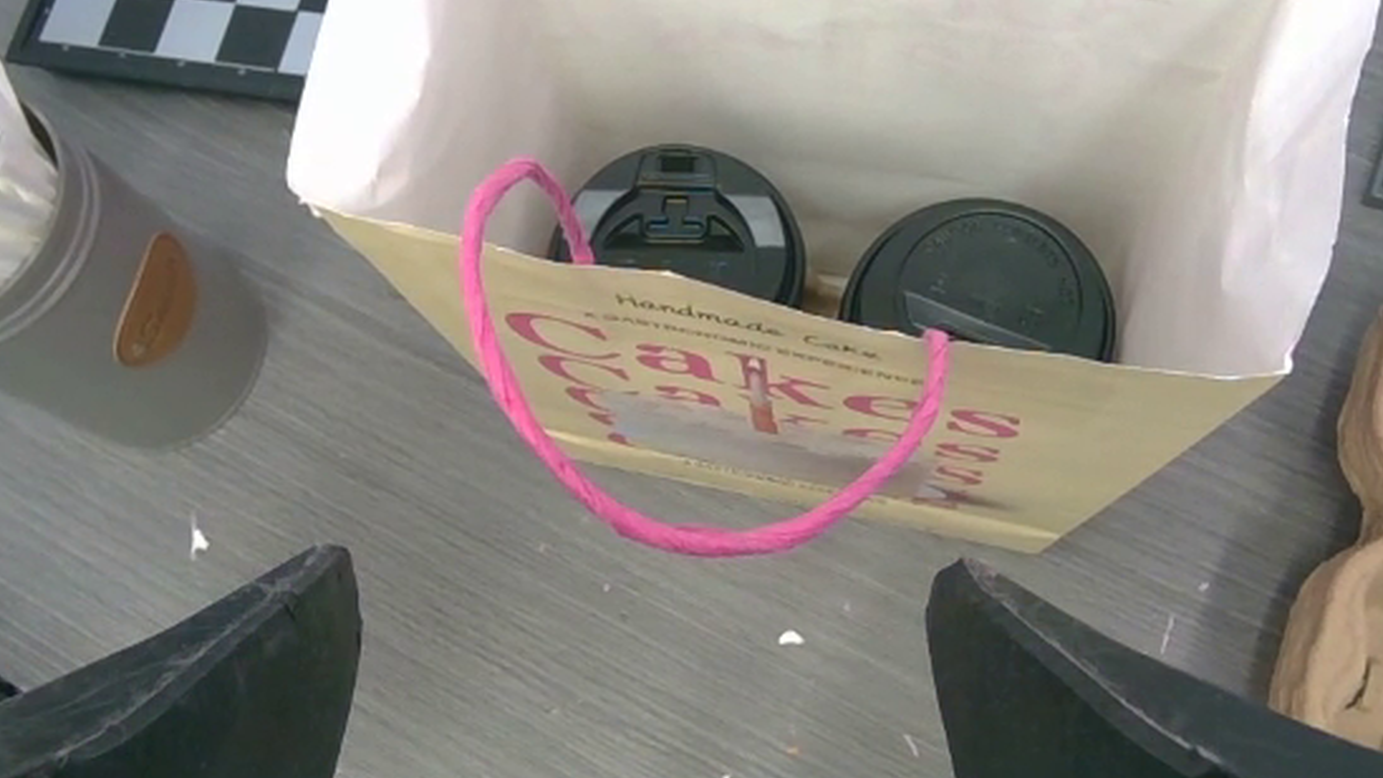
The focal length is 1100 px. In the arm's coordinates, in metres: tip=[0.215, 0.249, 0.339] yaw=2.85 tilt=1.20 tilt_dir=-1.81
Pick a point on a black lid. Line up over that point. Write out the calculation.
Black lid: pixel (977, 271)
Where the gripper would land: (767, 736)
Gap right in the image ≈ 0.080 m
Gap up in the image ≈ 0.139 m
Image right, in the arm's axes = (cos(yaw), sin(yaw)) = (cos(2.85), sin(2.85)) = (-0.958, 0.287)
Image up, in the arm's axes = (-sin(yaw), cos(yaw)) = (-0.287, -0.958)
Move = gap right × image right + gap up × image up = 0.080 × (-0.958, 0.287) + 0.139 × (-0.287, -0.958) = (-0.117, -0.110) m
Goal = tip + move = (0.215, 0.249) + (-0.117, -0.110) = (0.098, 0.139) m
Length of the move = √((-0.117)² + (-0.110)²) = 0.161 m
Already lined up (within 0.02 m)? 0.161 ≥ 0.02, so no
